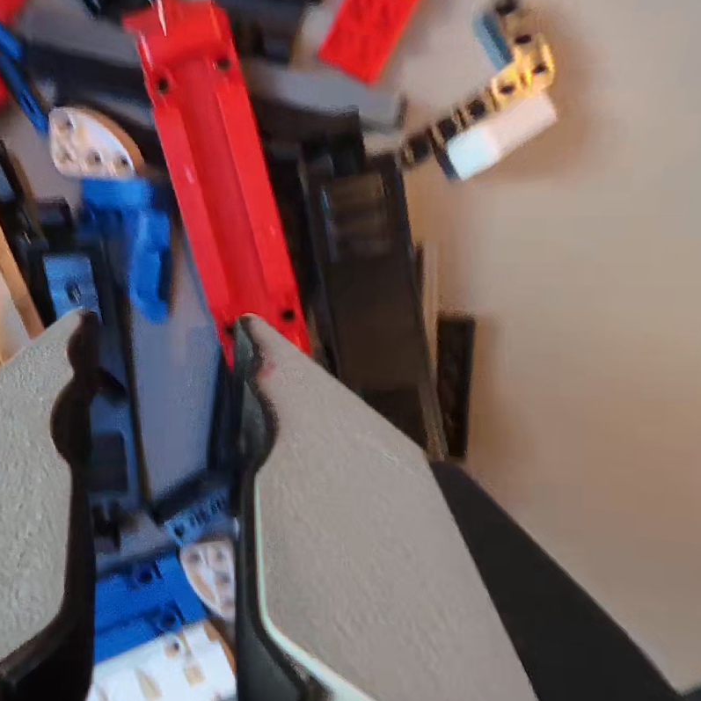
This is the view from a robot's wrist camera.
**Question:** Can you estimate how far point <206, 209> is from point <552, 223> in mm?
**Answer:** Best guess: 89mm.

**Question:** Need depth of point <552, 223> from the camera. In mm, please.
**Answer:** The camera is 204mm from point <552, 223>.

**Question:** Depth reading at point <456, 237> in mm?
**Answer:** Looks like 203mm.

**Question:** i need the depth for point <604, 276>
In mm, please.
**Answer:** Point <604, 276> sits about 208mm away.

**Question:** Camera distance of point <293, 133> in mm?
**Answer:** Depth: 187mm.

**Question:** depth from camera for point <206, 209>
In mm, please.
**Answer:** 182mm, roughly.

**Question:** If you measured straight from point <456, 237> to point <604, 276> with a ruler, what would you get in mm?
**Answer:** Roughly 39mm.

